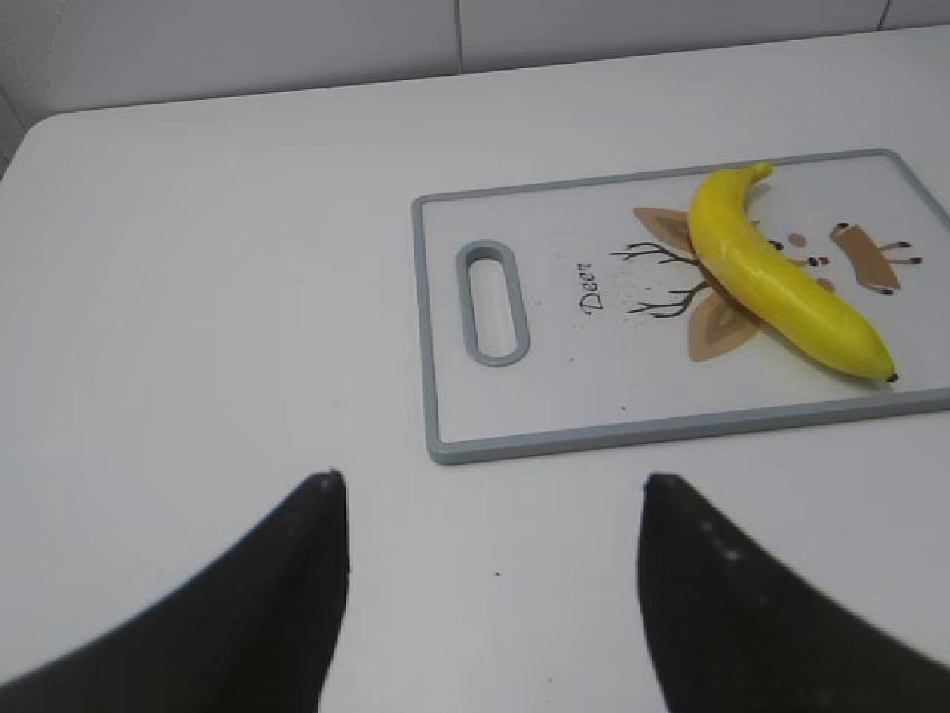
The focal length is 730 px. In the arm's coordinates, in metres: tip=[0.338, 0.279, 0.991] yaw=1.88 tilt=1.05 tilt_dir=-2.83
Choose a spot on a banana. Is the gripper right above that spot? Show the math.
Banana: at (820, 323)
Spot straight below the gripper: below the image
Error right in the image ~ 0.183 m
Error up in the image ~ 0.214 m
Image right, in the arm's axes = (cos(yaw), sin(yaw)) = (cos(1.88), sin(1.88)) = (-0.304, 0.953)
Image up, in the arm's axes = (-sin(yaw), cos(yaw)) = (-0.953, -0.304)
Move = error right * image right + error up * image up = 0.183 * (-0.304, 0.953) + 0.214 * (-0.953, -0.304) = (-0.260, 0.109) m
Target = tip + move = (0.338, 0.279) + (-0.260, 0.109) = (0.078, 0.388) m
Length of the move = sqrt((-0.260)**2 + 0.109**2) = 0.282 m
Lined up (within 0.02 m)? 0.282 >= 0.02, so no
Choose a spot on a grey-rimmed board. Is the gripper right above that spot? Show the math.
Grey-rimmed board: at (615, 375)
Spot straight below the gripper: below the image
Error right in the image ~ 0.075 m
Error up in the image ~ 0.202 m
Image right, in the arm's axes = (cos(yaw), sin(yaw)) = (cos(1.88), sin(1.88)) = (-0.304, 0.953)
Image up, in the arm's axes = (-sin(yaw), cos(yaw)) = (-0.953, -0.304)
Move = error right * image right + error up * image up = 0.075 * (-0.304, 0.953) + 0.202 * (-0.953, -0.304) = (-0.215, 0.010) m
Target = tip + move = (0.338, 0.279) + (-0.215, 0.010) = (0.123, 0.289) m
Length of the move = sqrt((-0.215)**2 + 0.010**2) = 0.215 m
Lined up (within 0.02 m)? 0.215 >= 0.02, so no
